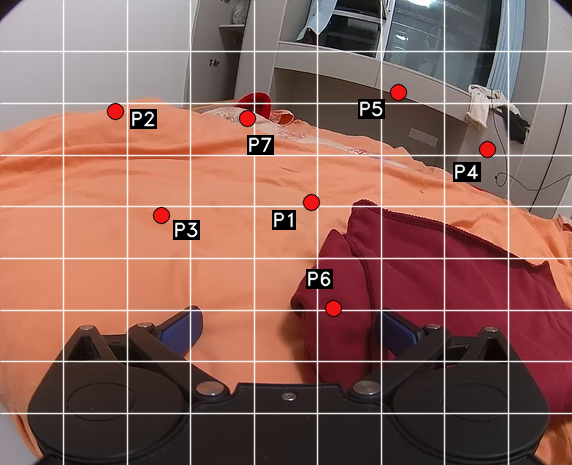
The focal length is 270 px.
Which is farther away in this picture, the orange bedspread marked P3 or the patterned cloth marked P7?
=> patterned cloth
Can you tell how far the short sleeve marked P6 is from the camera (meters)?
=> 0.145
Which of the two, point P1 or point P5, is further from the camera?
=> point P5
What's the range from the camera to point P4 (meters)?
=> 1.322
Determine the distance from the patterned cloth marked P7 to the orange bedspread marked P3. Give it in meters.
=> 0.738
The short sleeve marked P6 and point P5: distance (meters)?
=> 1.745
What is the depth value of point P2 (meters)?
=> 0.359
